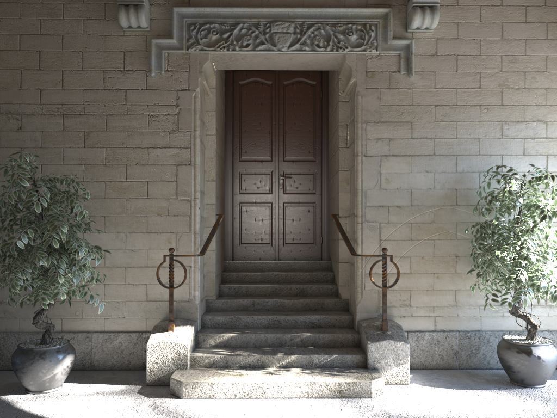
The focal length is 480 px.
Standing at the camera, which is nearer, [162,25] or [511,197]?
[511,197]

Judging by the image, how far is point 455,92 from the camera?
3.89 m

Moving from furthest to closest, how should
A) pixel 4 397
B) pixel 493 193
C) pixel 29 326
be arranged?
pixel 29 326
pixel 493 193
pixel 4 397

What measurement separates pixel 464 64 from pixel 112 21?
285 cm

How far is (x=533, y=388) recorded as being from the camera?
3.37 m

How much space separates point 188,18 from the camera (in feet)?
12.6

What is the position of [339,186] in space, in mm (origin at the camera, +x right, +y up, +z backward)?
(537, 394, -4268)

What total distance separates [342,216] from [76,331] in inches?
94.6

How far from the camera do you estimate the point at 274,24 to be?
385 cm

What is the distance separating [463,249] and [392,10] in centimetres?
200

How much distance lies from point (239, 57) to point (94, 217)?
1.75 metres

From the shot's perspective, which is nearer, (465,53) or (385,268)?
(385,268)

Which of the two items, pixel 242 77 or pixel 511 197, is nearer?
pixel 511 197

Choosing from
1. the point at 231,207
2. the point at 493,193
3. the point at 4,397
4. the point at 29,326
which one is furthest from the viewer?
the point at 231,207

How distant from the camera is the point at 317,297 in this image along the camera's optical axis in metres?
4.35

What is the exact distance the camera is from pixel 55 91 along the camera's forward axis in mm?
3859

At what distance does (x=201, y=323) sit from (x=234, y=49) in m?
2.23

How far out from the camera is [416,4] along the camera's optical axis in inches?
146

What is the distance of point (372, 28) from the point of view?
3859mm

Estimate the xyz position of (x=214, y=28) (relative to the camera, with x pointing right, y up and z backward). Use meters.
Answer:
(-0.52, 1.63, -3.86)

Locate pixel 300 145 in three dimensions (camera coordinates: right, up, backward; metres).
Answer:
(0.23, 0.91, -5.07)

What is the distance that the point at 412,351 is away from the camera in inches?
152

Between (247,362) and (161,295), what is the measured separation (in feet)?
3.00
